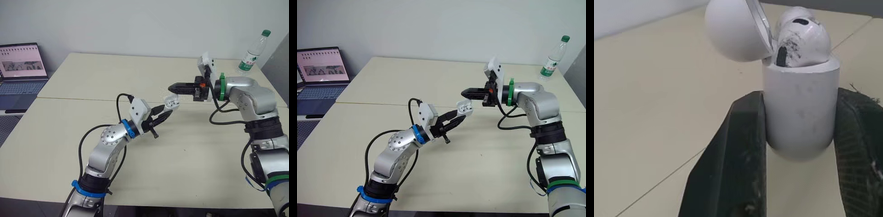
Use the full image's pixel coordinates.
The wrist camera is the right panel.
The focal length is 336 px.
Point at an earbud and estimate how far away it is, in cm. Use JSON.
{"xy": [802, 39], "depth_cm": 8.3}
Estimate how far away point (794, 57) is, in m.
0.08
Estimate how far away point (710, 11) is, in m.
0.09
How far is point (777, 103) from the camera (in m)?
0.09
